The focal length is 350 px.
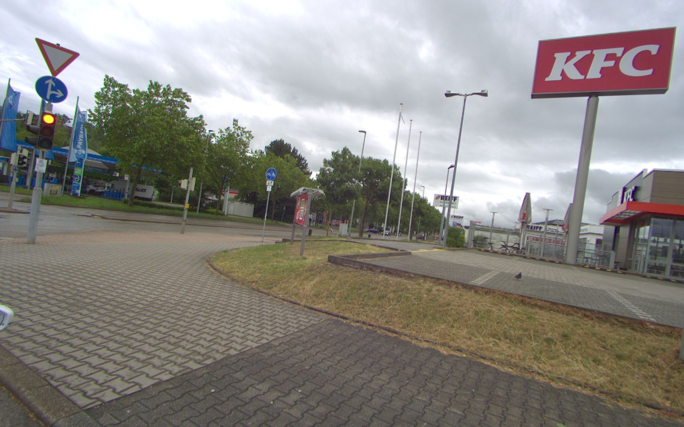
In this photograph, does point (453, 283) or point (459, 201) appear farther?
point (459, 201)

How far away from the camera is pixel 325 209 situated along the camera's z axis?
73938 millimetres

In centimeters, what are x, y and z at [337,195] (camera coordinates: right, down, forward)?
(-53, -220, 2857)

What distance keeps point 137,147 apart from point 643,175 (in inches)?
1470

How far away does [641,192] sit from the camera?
2023cm

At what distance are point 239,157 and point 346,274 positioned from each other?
145 feet

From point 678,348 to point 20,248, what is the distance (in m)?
11.5

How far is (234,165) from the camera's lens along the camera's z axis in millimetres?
43214

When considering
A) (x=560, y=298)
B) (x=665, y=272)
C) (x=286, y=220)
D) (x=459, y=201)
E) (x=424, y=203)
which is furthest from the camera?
(x=286, y=220)

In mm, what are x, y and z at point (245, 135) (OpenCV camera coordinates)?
(-13144, -11234, 47012)

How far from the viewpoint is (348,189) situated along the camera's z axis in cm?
2859

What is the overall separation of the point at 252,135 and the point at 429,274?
148 feet

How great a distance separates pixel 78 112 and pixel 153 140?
510 inches

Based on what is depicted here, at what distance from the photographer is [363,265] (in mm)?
6535

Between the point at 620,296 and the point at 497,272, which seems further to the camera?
the point at 497,272

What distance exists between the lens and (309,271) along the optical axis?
677 centimetres

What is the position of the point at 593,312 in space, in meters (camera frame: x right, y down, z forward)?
(3.40, 1.17, 4.78)

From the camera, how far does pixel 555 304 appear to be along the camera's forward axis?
16.5ft

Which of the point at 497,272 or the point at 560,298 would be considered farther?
the point at 497,272

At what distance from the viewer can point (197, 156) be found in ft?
116

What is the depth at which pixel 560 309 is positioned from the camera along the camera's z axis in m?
4.95

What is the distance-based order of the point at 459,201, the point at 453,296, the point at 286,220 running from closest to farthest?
the point at 453,296
the point at 459,201
the point at 286,220

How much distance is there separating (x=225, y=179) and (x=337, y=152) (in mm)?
23519
